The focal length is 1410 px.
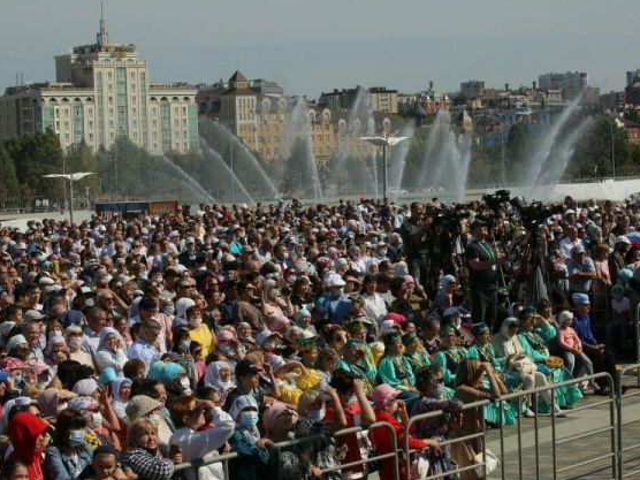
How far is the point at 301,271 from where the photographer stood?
70.1 ft

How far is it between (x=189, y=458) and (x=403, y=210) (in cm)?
2834

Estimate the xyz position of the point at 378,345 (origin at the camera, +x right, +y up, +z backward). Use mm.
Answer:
(597, -1087, -14463)

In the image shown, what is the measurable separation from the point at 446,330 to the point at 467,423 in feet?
15.4

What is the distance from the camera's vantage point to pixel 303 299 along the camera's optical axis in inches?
712

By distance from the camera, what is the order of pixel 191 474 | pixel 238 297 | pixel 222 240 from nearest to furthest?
1. pixel 191 474
2. pixel 238 297
3. pixel 222 240

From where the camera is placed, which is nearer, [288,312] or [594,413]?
[594,413]

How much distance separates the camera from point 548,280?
62.1 feet

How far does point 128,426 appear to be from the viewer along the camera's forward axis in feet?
28.7

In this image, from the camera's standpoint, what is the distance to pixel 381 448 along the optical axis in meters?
9.46

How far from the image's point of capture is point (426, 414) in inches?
373

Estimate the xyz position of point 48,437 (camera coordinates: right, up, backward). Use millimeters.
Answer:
(-1750, -1279, -9155)

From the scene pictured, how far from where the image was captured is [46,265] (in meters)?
21.6

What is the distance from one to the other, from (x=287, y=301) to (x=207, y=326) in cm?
271

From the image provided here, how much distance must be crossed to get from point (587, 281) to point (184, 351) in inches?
315

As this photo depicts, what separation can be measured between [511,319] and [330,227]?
14842mm

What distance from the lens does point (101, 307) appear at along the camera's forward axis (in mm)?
13377

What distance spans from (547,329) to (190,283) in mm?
4148

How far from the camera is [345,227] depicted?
30950 millimetres

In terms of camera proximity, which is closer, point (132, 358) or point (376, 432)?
point (376, 432)

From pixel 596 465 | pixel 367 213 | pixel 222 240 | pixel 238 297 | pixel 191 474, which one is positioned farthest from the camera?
pixel 367 213

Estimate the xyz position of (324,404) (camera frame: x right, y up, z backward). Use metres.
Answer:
(0.03, -1.11, -9.50)

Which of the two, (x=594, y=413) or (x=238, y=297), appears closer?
(x=594, y=413)
